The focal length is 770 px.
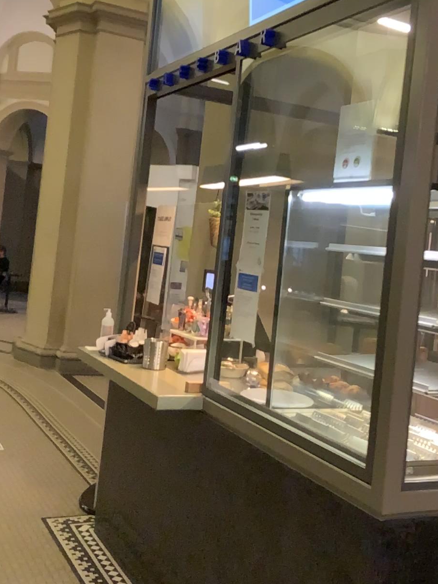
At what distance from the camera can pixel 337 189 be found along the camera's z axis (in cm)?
263

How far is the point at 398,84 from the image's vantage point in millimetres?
2407

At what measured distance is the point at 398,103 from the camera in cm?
223

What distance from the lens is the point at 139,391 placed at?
344 centimetres

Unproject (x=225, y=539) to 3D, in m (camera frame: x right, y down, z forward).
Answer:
(0.03, 0.91, 2.95)

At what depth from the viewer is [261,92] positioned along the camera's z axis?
142 inches

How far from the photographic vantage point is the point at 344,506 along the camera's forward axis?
2250 mm

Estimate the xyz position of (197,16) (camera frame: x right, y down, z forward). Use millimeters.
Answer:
(-127, -1564, 4259)

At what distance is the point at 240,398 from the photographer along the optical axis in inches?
127

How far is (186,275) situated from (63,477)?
1.74 meters

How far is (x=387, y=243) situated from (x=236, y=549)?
1.34 m

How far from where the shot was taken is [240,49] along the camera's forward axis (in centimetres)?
327

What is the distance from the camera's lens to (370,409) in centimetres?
224

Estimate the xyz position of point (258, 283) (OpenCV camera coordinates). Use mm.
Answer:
(154, -35, 3019)

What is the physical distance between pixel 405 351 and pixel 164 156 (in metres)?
2.45
